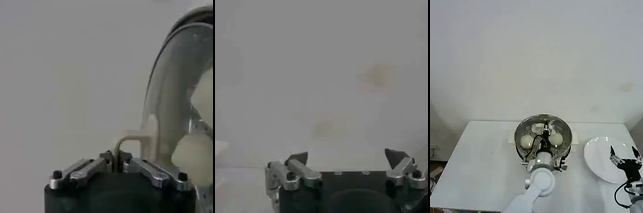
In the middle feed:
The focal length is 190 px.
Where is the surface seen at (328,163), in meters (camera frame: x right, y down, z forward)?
(0.025, 0.185, 0.616)

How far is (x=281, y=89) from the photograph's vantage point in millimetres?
578

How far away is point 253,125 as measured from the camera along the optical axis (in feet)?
1.957

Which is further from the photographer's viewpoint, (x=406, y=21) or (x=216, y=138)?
(x=216, y=138)

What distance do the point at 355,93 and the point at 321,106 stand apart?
11.1cm

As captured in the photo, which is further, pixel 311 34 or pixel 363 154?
pixel 363 154

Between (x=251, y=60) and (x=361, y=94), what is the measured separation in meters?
0.339

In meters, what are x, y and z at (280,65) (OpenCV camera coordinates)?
(-0.117, -0.120, 0.565)

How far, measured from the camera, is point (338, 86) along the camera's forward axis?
576 mm

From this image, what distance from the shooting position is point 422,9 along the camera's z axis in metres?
0.539

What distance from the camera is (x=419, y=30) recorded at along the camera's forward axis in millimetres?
548

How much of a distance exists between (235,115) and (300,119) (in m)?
0.194

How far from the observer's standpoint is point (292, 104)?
0.585 meters

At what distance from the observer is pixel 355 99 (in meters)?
0.582

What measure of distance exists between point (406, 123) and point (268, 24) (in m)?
0.515

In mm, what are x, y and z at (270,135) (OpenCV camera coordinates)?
(-156, 91, 602)

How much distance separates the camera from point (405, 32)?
549 mm

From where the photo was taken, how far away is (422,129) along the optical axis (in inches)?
23.52

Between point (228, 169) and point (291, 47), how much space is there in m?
0.416

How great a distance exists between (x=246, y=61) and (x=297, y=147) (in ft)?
0.969
